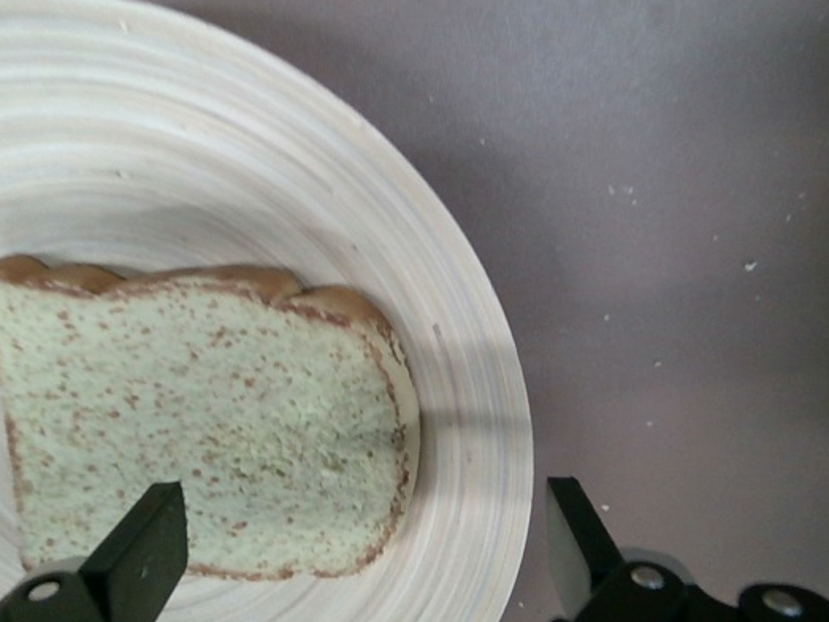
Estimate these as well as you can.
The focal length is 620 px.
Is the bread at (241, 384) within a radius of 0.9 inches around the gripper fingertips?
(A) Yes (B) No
(B)
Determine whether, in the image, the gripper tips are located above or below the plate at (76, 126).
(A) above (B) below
(B)
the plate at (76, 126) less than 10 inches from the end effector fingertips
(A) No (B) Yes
(B)
